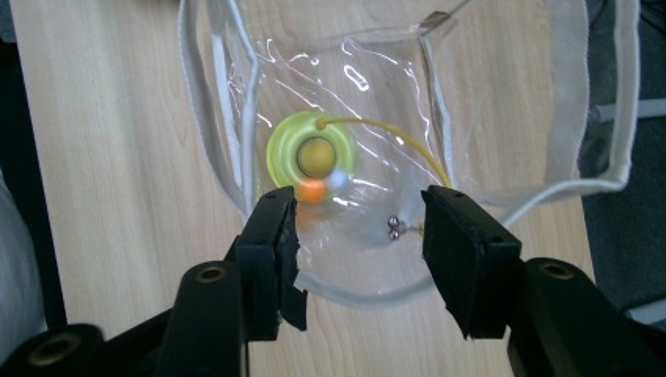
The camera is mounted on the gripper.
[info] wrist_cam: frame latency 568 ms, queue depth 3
Prompt: Distance of the toy @ (310,154) from the lens?
Response: 30.8 cm.

Prompt: In this picture, how far from the camera is point (102,292)?
Response: 31.7 cm.

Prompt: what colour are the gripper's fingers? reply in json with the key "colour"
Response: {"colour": "black"}

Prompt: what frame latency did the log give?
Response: 568 ms

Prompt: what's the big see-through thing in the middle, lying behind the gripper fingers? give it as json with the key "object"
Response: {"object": "clear plastic bag"}

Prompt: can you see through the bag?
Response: yes, it's clear

